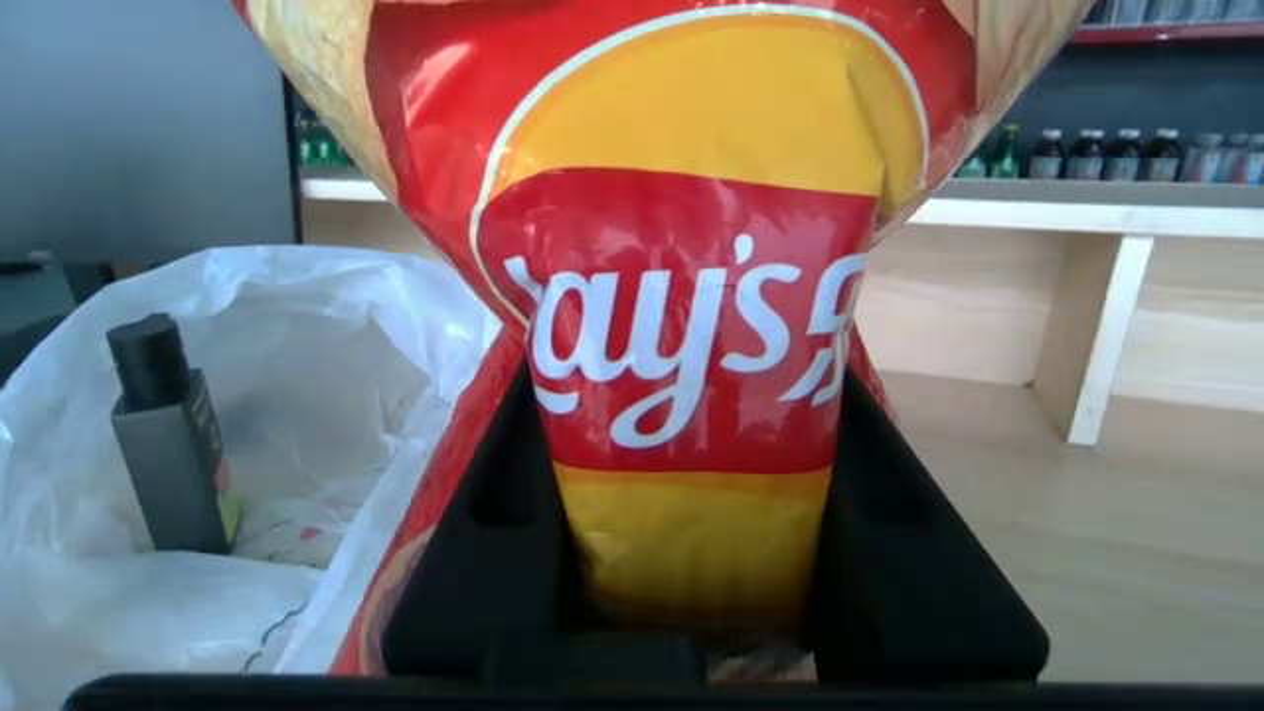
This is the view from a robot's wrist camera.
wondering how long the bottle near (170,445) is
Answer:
13.8 cm
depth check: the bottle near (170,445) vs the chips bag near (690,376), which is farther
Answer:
The bottle
